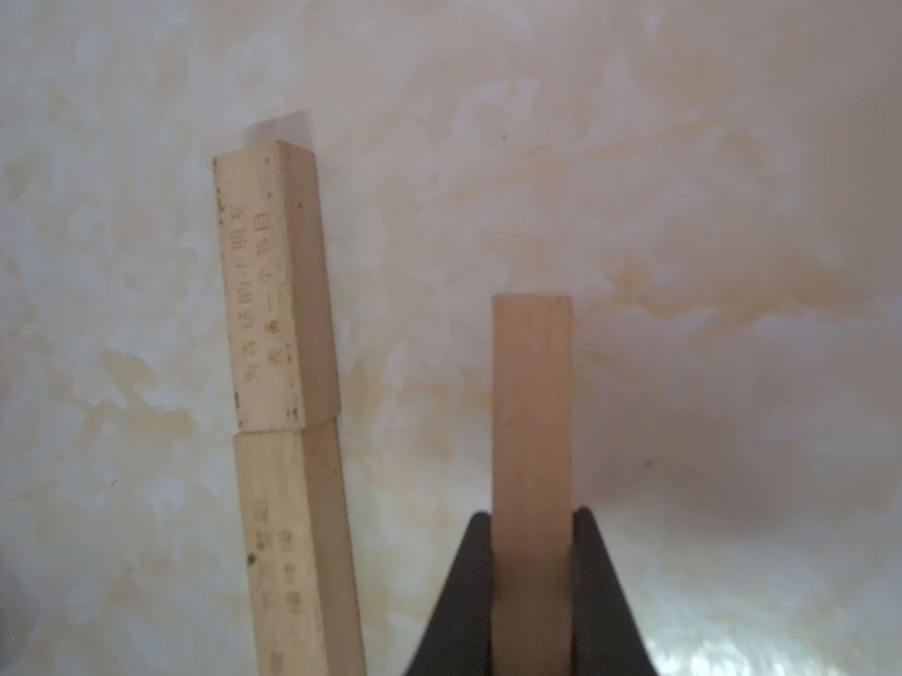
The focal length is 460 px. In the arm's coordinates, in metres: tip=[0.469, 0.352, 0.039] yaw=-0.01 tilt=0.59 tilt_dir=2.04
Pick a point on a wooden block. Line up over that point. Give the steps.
Wooden block: at (536, 644)
Where the gripper would land: (522, 538)
Gap right in the picture ≈ 0.008 m
Gap up in the picture ≈ -0.006 m
Picture right, in the arm's axes = (cos(yaw), sin(yaw)) = (cos(-0.01), sin(-0.01)) = (1.000, -0.010)
Picture up, in the arm's axes = (-sin(yaw), cos(yaw)) = (0.010, 1.000)
Move = gap right × picture right + gap up × picture up = 0.008 × (1.000, -0.010) + (-0.006) × (0.010, 1.000) = (0.008, -0.006) m
Target = tip + move = (0.469, 0.352) + (0.008, -0.006) = (0.477, 0.346) m
Length of the move = √(0.008² + (-0.006)²) = 0.010 m
Lined up before moving (within 0.02 m)? 0.010 < 0.02, so yes
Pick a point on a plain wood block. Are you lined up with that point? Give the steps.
Plain wood block: at (268, 200)
Where the gripper would land: (522, 538)
Gap right in the picture ≈ -0.079 m
Gap up in the picture ≈ 0.071 m
Picture right, in the arm's axes = (cos(yaw), sin(yaw)) = (cos(-0.01), sin(-0.01)) = (1.000, -0.010)
Picture up, in the arm's axes = (-sin(yaw), cos(yaw)) = (0.010, 1.000)
Move = gap right × picture right + gap up × picture up = -0.079 × (1.000, -0.010) + 0.071 × (0.010, 1.000) = (-0.078, 0.072) m
Target = tip + move = (0.469, 0.352) + (-0.078, 0.072) = (0.391, 0.424) m
Length of the move = √((-0.078)² + 0.072²) = 0.106 m
Lined up (within 0.02 m)? 0.106 ≥ 0.02, so no
